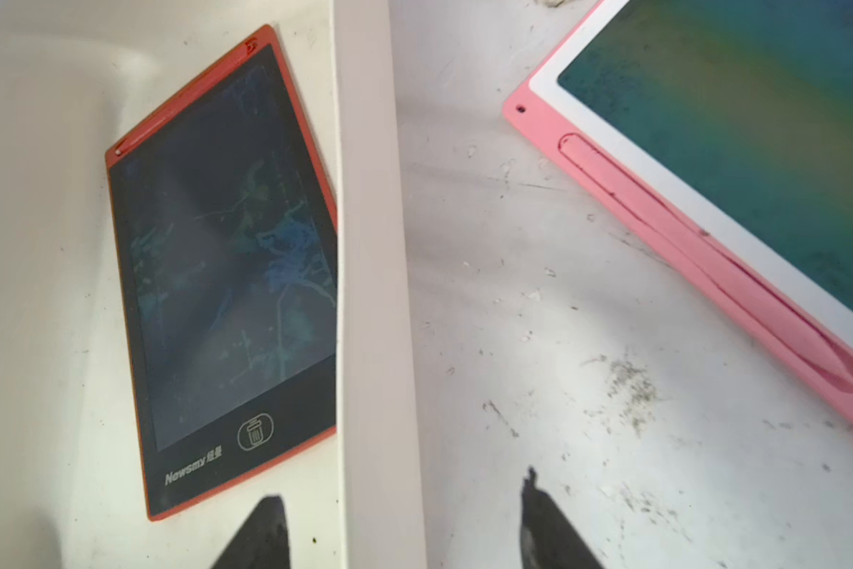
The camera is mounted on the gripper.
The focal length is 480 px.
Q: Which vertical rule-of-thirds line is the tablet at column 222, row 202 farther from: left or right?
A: right
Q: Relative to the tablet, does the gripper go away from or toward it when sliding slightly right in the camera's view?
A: away from
